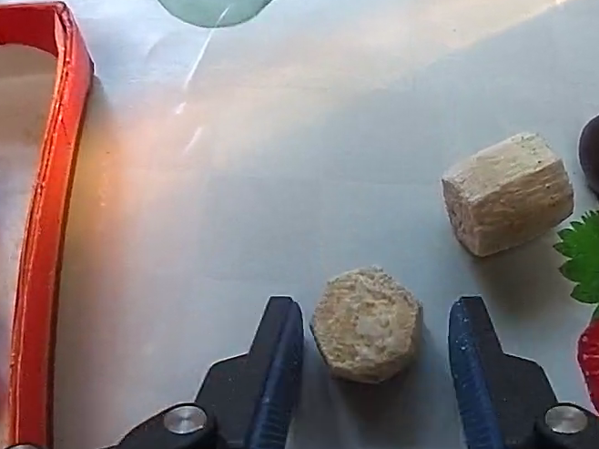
- the hexagonal block how wide
Answer in metres.
- 0.022 metres
- What's the camera depth reading for the red tray?
1. 0.214 metres 2. 0.115 metres
- 2.
